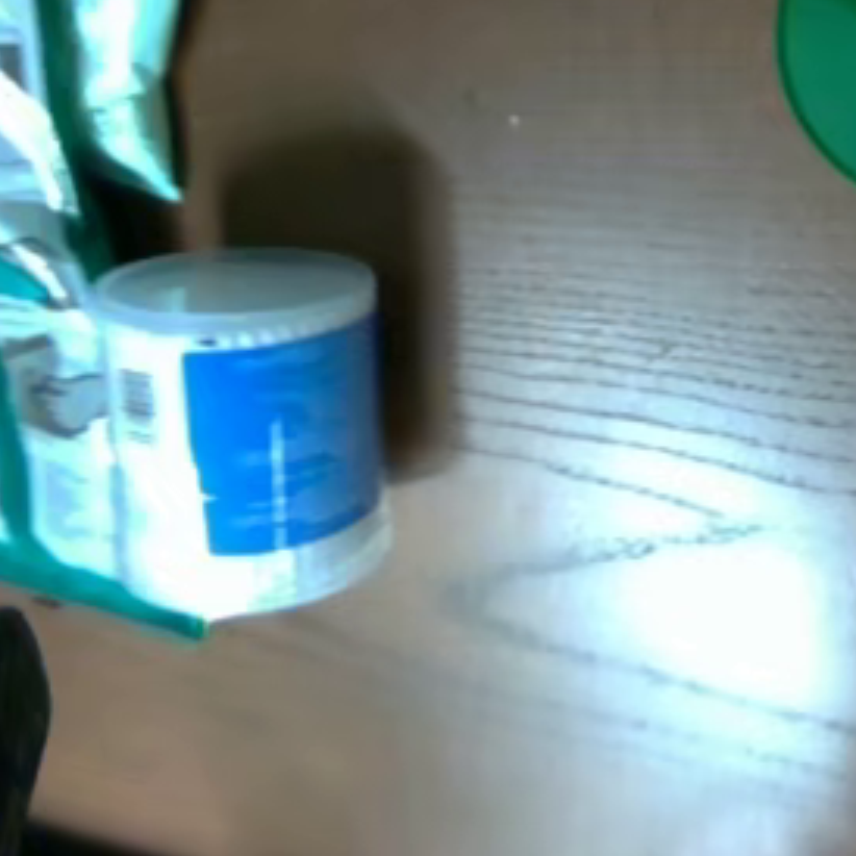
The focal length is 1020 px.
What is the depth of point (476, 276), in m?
0.300
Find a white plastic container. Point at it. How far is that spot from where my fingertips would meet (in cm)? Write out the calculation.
Where the fingertips would meet: pixel (535, 693), depth ≈ 9.5 cm
White plastic container: pixel (238, 326), depth ≈ 25.0 cm
Forward = object depth - fingertip depth = 25.0 - 9.5 = 15.5 cm
Right of the fingertips ≈ -7.3 cm
Down from the fingertips ≈ -3.3 cm
Total distance = √(forward² + right² + down²) = √(15.5² + (-7.3)² + (-3.3)²) = 17.4 cm
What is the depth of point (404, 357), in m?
0.316
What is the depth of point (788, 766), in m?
0.318
